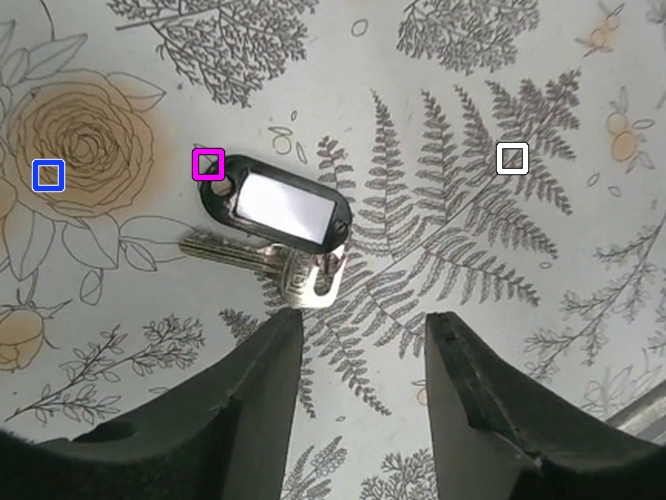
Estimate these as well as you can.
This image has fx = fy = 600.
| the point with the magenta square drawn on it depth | 184 mm |
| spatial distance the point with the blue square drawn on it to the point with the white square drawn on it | 152 mm |
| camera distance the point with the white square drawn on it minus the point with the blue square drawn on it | 44 mm |
